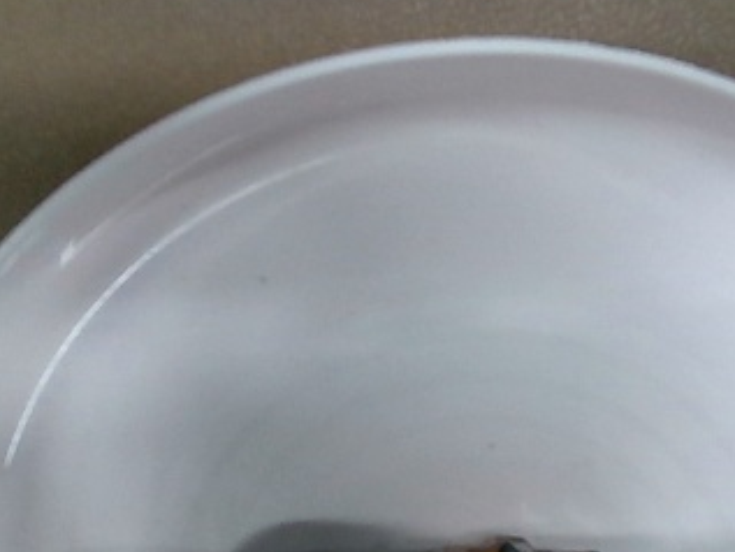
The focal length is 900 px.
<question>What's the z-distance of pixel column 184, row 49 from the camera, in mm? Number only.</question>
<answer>132</answer>
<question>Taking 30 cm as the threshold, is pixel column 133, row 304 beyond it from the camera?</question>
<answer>No</answer>
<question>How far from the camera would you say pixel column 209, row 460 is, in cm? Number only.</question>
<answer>14.1</answer>
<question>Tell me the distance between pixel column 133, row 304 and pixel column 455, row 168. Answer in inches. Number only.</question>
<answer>2.0</answer>
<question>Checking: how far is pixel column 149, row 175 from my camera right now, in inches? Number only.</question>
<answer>4.9</answer>
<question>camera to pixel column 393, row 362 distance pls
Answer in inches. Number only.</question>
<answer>5.3</answer>
